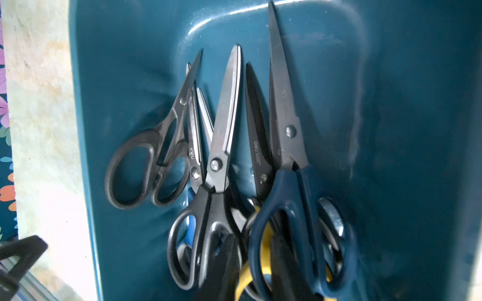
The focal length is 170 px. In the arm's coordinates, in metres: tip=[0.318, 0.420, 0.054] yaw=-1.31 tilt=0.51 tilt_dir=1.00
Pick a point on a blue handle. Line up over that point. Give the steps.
Blue handle: at (283, 199)
Going straight down, the gripper lands at: (247, 243)
Offset right in the picture ≈ 0.018 m
Offset up in the picture ≈ 0.026 m
Picture right, in the arm's axes = (cos(yaw), sin(yaw)) = (cos(-1.31), sin(-1.31)) = (0.258, -0.966)
Picture up, in the arm's axes = (-sin(yaw), cos(yaw)) = (0.966, 0.258)
Move = offset right × picture right + offset up × picture up = 0.018 × (0.258, -0.966) + 0.026 × (0.966, 0.258) = (0.030, -0.011) m
Target = tip + move = (0.318, 0.420) + (0.030, -0.011) = (0.348, 0.409) m
Distance to move = √(0.030² + (-0.011)²) = 0.032 m
Already lined up (within 0.02 m)? 0.032 ≥ 0.02, so no
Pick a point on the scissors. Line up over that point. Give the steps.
Scissors: at (298, 192)
Going straight down, the gripper lands at: (247, 243)
Offset right in the picture ≈ 0.026 m
Offset up in the picture ≈ 0.028 m
Picture right, in the arm's axes = (cos(yaw), sin(yaw)) = (cos(-1.31), sin(-1.31)) = (0.258, -0.966)
Picture up, in the arm's axes = (-sin(yaw), cos(yaw)) = (0.966, 0.258)
Move = offset right × picture right + offset up × picture up = 0.026 × (0.258, -0.966) + 0.028 × (0.966, 0.258) = (0.034, -0.018) m
Target = tip + move = (0.318, 0.420) + (0.034, -0.018) = (0.352, 0.402) m
Distance to move = √(0.034² + (-0.018)²) = 0.038 m
Already lined up (within 0.02 m)? 0.038 ≥ 0.02, so no
